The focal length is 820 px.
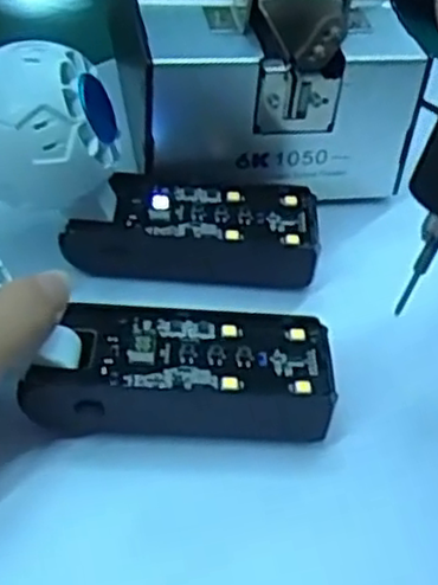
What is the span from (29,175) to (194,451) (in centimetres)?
12.0

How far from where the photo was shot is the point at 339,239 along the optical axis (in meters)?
0.386

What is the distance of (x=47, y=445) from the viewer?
289mm

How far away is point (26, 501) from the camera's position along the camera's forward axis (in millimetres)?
274

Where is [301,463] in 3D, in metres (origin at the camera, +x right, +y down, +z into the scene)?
(0.029, 0.061, 0.288)

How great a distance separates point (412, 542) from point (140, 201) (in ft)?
0.590

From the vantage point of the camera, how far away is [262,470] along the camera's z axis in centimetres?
28.7

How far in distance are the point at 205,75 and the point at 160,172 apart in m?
0.051

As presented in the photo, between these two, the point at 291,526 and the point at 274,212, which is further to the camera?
the point at 274,212

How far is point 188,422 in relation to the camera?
0.285 m

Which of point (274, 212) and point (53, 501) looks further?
point (274, 212)

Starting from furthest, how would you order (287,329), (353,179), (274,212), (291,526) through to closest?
(353,179) → (274,212) → (287,329) → (291,526)

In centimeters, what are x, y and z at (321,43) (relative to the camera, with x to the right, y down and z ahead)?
(4.3, -10.5, 34.6)

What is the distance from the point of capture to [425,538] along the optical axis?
26.7 cm

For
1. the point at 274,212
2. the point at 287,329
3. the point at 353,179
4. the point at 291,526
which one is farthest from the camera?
the point at 353,179

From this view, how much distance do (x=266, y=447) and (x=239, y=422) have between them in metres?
0.016

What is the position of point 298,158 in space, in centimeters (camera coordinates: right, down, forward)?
(3.7, -6.2, 37.6)

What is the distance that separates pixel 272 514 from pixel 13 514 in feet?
0.283

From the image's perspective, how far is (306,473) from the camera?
0.286 metres

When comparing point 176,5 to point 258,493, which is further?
point 176,5

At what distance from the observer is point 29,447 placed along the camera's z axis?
11.31 inches

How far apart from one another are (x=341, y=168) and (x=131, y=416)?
6.66 inches

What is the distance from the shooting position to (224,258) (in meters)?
0.344
